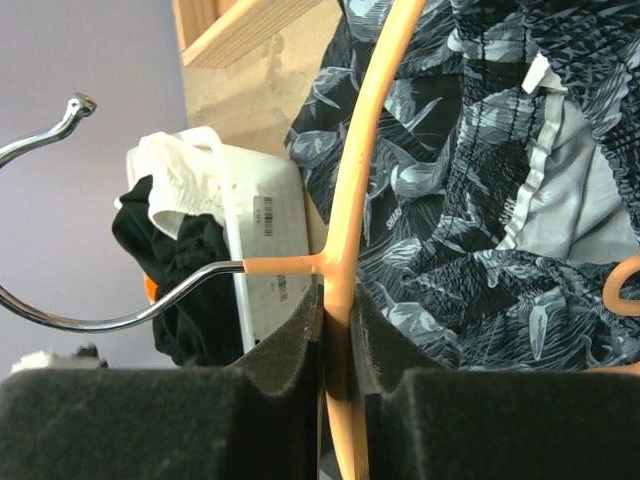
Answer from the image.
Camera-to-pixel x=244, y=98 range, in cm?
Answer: 53.7 cm
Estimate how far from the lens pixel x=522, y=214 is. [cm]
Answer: 24.9 cm
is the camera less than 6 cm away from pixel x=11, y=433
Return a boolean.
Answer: True
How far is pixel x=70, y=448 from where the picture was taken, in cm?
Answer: 3.1 cm
